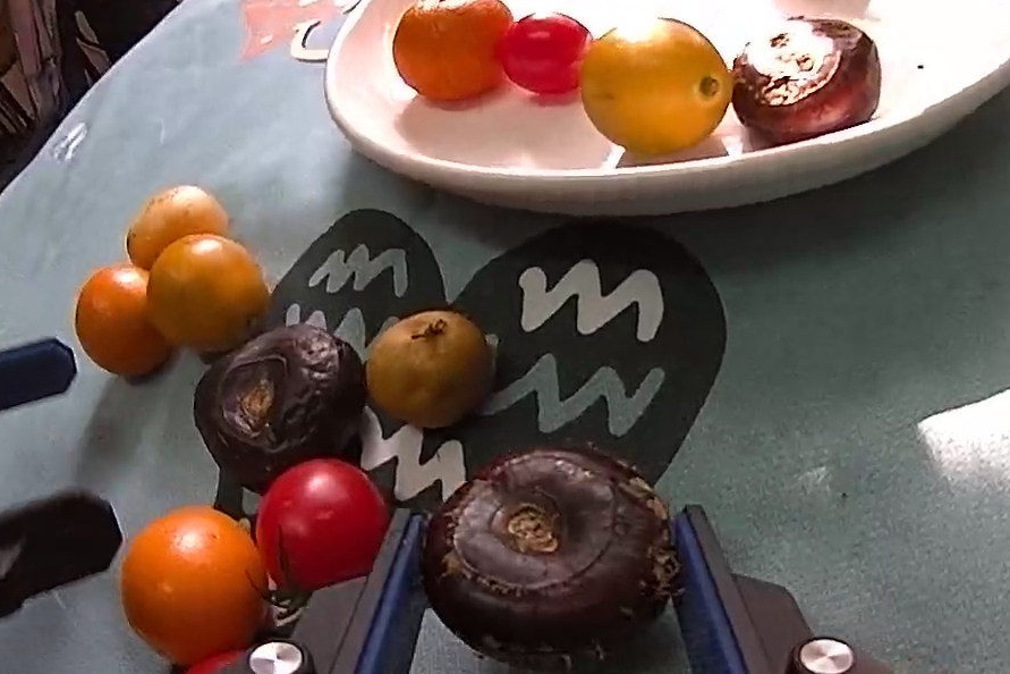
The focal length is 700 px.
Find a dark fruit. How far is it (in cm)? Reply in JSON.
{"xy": [548, 559], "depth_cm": 10.6}
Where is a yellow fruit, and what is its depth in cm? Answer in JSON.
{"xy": [654, 78], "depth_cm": 15.9}
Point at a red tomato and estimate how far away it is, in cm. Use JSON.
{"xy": [321, 529], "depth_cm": 13.1}
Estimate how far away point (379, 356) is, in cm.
15.7
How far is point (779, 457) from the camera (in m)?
0.133
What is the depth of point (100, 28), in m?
1.499
